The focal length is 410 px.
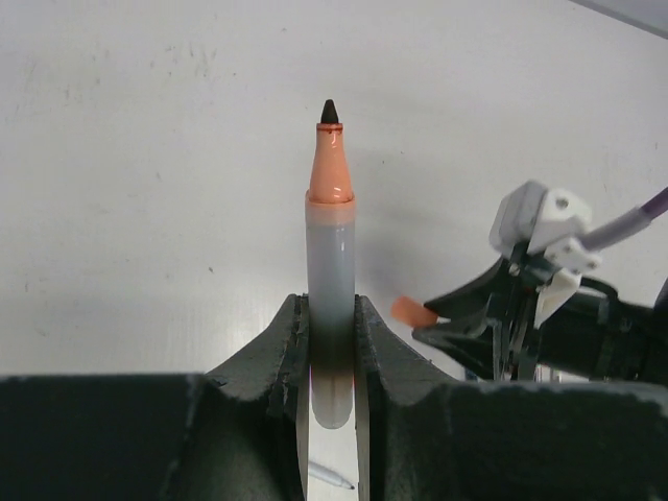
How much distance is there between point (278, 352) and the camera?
0.299 feet

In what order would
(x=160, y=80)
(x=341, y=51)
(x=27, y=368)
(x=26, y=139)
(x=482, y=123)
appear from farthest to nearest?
(x=482, y=123) → (x=341, y=51) → (x=160, y=80) → (x=26, y=139) → (x=27, y=368)

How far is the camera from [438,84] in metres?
0.479

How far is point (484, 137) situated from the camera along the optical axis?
0.491 metres

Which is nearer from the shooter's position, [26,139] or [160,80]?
[26,139]

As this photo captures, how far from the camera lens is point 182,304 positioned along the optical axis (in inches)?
13.33

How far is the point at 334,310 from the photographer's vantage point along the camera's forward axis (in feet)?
0.390

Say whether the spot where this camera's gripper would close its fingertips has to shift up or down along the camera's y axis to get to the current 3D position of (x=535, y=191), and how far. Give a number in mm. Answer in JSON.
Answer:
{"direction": "up", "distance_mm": 53}

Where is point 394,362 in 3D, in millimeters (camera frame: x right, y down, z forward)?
(12, 23, 85)

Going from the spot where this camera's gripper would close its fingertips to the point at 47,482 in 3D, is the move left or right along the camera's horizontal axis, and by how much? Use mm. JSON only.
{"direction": "left", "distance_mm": 21}

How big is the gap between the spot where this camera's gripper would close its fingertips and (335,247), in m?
0.042

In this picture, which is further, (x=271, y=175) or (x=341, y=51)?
(x=341, y=51)

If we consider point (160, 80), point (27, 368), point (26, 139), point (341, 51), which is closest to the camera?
point (27, 368)

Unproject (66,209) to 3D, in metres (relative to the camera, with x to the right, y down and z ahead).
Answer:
(-0.211, -0.036, 0.319)

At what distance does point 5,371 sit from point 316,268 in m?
0.299

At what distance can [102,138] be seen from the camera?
0.338m

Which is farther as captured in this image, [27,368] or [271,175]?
[271,175]

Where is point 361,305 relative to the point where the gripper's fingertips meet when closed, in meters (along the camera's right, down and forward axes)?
(0.009, -0.002, -0.019)

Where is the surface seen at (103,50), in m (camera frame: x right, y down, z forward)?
(-0.199, -0.176, 0.349)

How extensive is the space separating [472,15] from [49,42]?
0.470m

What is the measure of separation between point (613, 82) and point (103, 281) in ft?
2.349

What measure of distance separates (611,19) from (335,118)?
2.454 feet

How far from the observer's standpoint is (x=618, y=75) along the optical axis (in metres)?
0.611

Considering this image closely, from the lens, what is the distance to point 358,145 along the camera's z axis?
1.394 feet

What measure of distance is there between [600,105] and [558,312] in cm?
47.2

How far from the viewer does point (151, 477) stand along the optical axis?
30 mm

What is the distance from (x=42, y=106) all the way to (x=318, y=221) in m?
0.334
